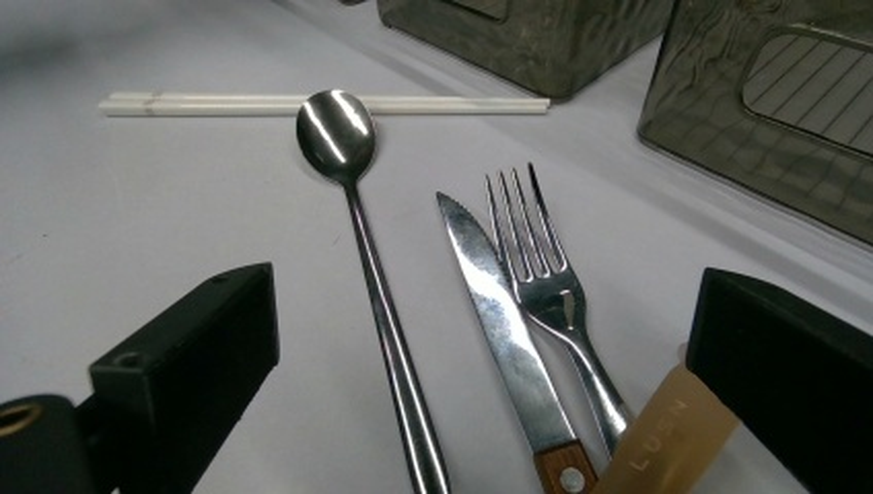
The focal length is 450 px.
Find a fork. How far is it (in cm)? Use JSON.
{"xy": [546, 287], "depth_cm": 15.4}
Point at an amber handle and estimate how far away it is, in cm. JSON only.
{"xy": [565, 470], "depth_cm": 11.4}
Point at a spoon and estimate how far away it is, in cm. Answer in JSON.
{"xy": [334, 122], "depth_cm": 20.6}
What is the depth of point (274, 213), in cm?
19.2
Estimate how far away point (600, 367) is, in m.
0.134
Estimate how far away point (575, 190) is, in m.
0.185
